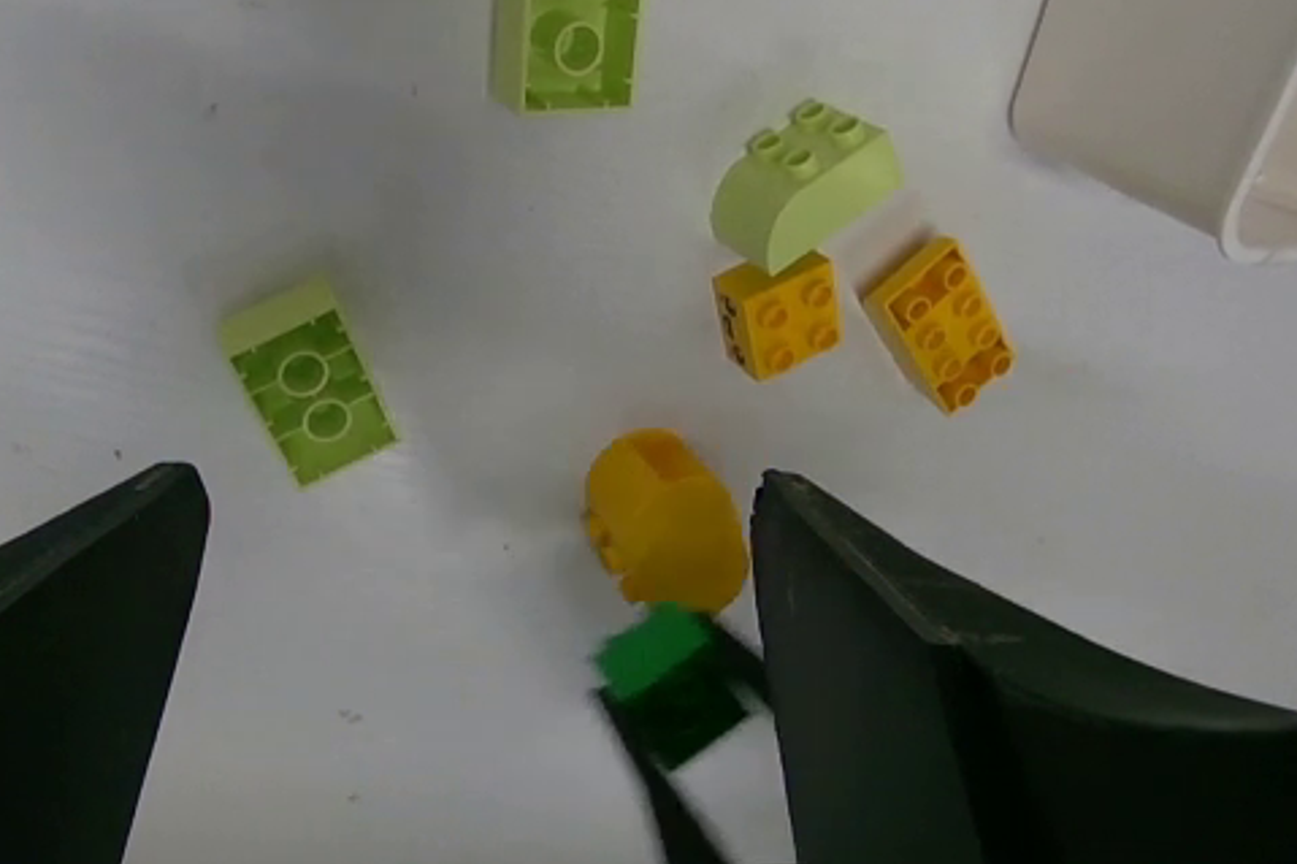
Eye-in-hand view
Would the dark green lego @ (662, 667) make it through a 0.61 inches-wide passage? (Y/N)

N.

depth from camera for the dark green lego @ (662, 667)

Roughly 11.9 inches.

